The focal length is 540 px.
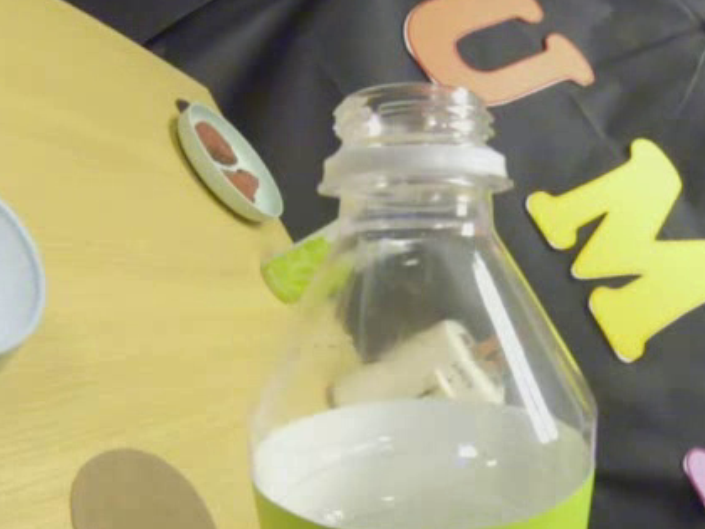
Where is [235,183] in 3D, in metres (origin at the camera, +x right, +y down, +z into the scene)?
(-0.167, -0.135, 0.751)

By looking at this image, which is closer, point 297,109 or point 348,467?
point 348,467

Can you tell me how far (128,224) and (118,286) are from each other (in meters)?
0.104

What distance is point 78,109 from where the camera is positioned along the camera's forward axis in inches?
20.66

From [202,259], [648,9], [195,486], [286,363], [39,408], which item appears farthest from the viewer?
[648,9]

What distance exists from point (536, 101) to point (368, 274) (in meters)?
0.885

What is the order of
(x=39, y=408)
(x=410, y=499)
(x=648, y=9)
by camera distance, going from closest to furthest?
(x=410, y=499), (x=39, y=408), (x=648, y=9)

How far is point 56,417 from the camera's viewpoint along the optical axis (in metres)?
0.264

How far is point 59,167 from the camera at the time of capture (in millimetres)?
431

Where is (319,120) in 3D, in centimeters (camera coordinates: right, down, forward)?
(-6.3, -29.0, 91.2)

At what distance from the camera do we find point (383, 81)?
0.894m

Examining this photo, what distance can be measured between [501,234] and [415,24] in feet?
1.600

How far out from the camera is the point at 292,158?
914 millimetres

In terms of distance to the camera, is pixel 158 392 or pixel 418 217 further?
pixel 158 392

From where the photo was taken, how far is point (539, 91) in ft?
2.815

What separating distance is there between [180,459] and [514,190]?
0.697 m

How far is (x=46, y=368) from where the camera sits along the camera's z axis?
28.2 centimetres

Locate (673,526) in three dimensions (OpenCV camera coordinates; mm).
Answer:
(529, 485, 677)

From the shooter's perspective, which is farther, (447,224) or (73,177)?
(73,177)

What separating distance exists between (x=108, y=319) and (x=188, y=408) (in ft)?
0.323

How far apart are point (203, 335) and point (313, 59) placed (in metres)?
0.678

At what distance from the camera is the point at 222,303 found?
0.558 meters

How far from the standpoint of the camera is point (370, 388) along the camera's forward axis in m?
0.082
